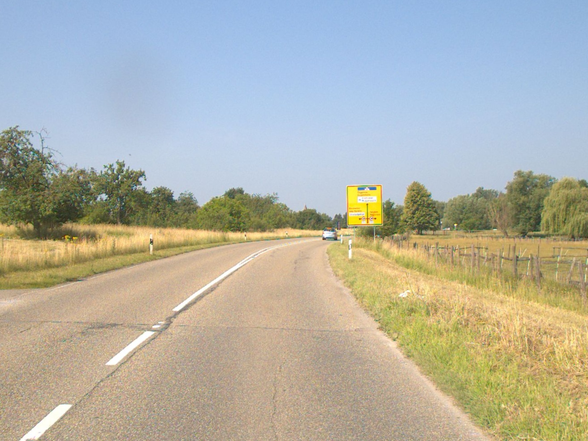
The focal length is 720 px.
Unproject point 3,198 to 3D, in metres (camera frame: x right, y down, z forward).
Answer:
(-18.94, -1.36, 46.43)

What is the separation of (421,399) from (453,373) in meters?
0.78

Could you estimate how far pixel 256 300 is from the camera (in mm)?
16259

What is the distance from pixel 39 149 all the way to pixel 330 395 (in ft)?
151

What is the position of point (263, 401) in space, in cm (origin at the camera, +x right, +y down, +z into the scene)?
(-28, 159, 663)

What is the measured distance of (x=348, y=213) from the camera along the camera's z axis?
6434 centimetres

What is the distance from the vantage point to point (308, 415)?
6.16 m

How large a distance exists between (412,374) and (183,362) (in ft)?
8.64

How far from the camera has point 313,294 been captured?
59.9ft

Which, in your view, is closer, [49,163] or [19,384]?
[19,384]

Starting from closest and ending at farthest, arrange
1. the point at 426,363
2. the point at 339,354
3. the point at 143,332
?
the point at 426,363, the point at 339,354, the point at 143,332

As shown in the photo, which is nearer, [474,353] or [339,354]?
[474,353]

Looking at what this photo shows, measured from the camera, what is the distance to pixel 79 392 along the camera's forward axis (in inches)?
261

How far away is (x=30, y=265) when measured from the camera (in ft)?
73.7

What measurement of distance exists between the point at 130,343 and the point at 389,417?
4.45 metres

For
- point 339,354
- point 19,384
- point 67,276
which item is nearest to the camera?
point 19,384

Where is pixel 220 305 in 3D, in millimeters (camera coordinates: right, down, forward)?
(-1546, 1707, 15205)

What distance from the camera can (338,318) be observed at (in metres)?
13.3

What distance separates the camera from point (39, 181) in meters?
50.4

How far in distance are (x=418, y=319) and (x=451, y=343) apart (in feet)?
6.59

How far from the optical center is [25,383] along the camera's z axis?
7.06 metres

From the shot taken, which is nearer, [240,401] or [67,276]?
[240,401]

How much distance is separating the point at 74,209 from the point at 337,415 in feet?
158
